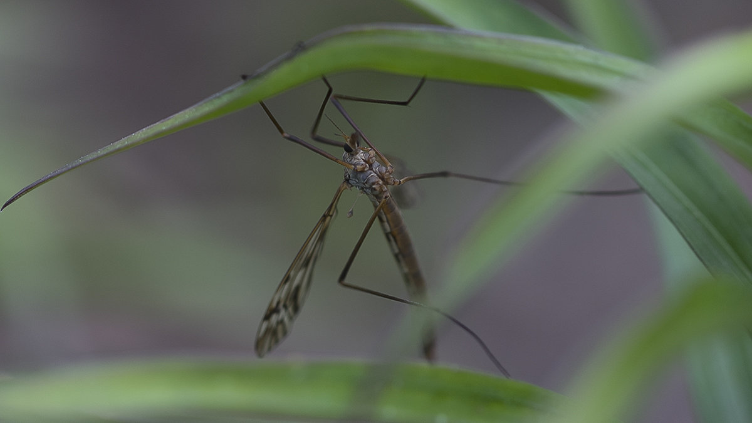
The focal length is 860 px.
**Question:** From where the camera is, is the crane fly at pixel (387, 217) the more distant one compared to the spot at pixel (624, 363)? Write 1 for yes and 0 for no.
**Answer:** 1

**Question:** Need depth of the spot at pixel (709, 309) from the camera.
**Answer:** about 3.5 centimetres

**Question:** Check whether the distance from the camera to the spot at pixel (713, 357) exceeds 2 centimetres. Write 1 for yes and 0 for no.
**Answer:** 1

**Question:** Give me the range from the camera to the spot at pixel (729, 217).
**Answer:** about 4.4 centimetres

